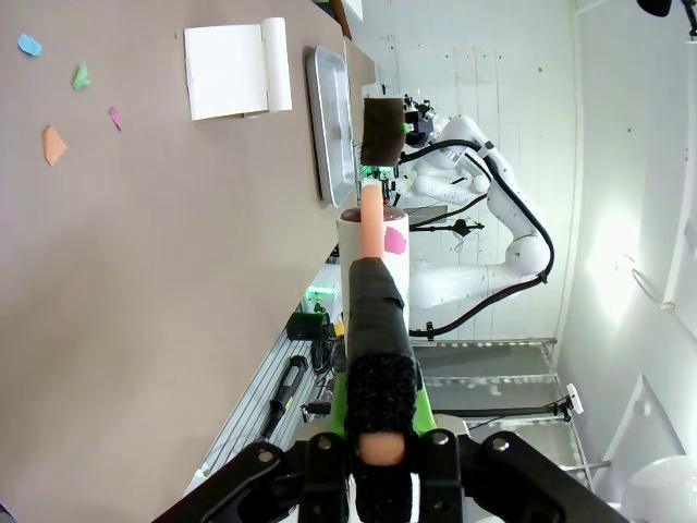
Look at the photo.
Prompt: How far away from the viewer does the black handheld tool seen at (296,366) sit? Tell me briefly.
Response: Close to 1.023 m.

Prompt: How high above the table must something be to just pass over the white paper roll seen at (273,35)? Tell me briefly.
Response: It reaches 0.087 m.

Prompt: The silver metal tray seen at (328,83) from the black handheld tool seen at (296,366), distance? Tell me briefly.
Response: Approximately 0.729 m.

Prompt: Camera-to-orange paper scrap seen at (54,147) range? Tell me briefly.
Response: Roughly 0.205 m.

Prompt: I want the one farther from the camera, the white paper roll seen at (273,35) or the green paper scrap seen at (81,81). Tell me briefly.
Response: The white paper roll is more distant.

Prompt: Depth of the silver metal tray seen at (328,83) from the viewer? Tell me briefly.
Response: 0.894 m or so.

